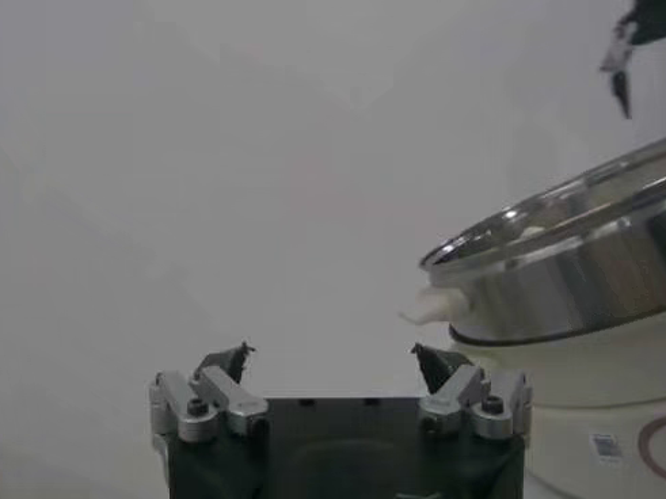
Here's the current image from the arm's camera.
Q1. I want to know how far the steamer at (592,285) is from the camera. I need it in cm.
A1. 27.0

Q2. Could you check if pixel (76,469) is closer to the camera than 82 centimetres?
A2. yes

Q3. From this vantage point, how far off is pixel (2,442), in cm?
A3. 54.2

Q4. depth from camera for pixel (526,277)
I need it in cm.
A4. 29.0

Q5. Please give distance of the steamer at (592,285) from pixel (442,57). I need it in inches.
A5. 23.3

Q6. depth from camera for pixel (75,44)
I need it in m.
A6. 0.580

